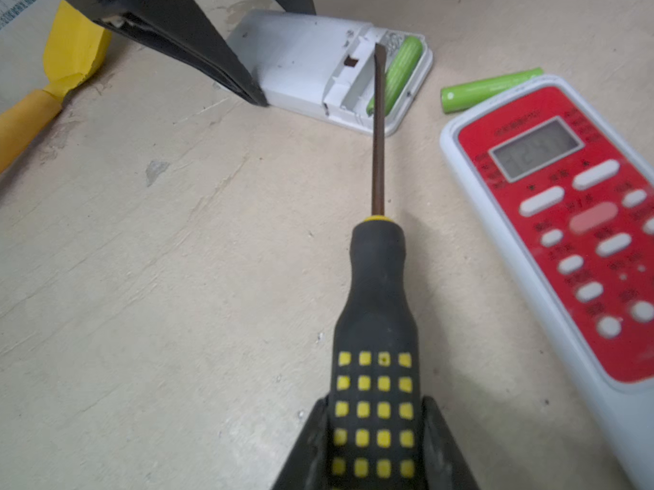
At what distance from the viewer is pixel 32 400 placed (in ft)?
0.56

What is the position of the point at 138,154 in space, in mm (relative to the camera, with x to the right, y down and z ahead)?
(-114, -53, 220)

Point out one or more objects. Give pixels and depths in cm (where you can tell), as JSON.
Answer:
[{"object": "loose battery", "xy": [492, 87]}, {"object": "tabletop", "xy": [169, 302], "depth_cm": 16.4}, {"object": "screwdriver", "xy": [377, 262]}, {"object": "face-up remote", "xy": [616, 252], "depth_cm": 8.3}]

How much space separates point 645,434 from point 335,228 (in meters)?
0.12

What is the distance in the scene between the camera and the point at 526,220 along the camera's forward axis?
0.10 meters

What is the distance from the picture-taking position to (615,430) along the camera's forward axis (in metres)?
0.07

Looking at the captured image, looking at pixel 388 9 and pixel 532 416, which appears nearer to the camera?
pixel 532 416

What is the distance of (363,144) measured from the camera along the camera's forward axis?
15.7 cm

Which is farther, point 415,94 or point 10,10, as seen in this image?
point 10,10

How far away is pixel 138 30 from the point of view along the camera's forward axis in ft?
0.55

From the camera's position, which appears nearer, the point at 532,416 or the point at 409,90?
the point at 532,416

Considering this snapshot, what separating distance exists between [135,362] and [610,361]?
0.584 ft

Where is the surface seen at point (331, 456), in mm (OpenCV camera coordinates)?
(2, 44, 74)

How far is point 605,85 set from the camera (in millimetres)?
120

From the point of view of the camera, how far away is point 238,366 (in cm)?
13.7

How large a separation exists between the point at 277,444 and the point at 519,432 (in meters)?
0.08

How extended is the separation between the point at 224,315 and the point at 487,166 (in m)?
0.12

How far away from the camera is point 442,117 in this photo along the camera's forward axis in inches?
5.73
